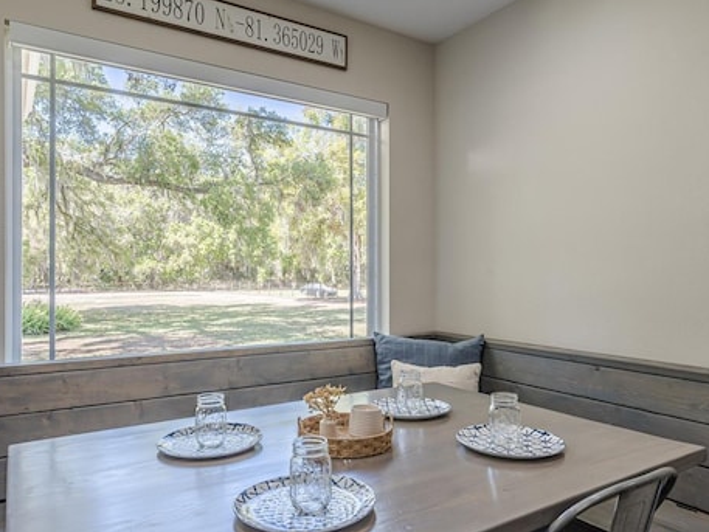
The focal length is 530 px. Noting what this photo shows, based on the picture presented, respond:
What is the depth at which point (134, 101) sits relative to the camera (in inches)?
93.4

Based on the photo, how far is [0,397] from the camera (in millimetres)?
1915

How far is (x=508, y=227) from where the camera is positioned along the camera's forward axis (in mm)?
2760

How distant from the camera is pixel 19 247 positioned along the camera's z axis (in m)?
2.11

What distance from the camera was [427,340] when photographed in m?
2.93

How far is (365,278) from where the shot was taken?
10.2 ft

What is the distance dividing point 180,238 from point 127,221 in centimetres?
24

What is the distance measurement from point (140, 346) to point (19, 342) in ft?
1.54

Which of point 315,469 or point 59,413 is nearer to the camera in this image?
point 315,469

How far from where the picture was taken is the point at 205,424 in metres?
1.39

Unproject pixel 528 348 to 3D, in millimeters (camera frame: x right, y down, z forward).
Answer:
(821, 389, 2482)

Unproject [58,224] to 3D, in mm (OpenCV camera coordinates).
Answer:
(-1244, -175, 2204)

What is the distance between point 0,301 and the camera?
202cm

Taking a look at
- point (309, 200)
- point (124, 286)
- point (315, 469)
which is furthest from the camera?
point (309, 200)

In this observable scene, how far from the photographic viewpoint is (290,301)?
2829mm

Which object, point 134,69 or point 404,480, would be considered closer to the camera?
point 404,480

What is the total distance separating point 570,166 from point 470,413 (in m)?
1.35

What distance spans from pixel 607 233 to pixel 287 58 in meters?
1.76

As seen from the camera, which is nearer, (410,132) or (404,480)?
(404,480)

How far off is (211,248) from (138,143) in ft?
1.91

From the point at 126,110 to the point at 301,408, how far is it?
1555mm

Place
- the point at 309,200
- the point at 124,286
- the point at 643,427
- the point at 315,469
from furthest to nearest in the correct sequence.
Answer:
1. the point at 309,200
2. the point at 124,286
3. the point at 643,427
4. the point at 315,469

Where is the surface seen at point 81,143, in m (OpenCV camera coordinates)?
(-1.18, -0.53, 2.27)
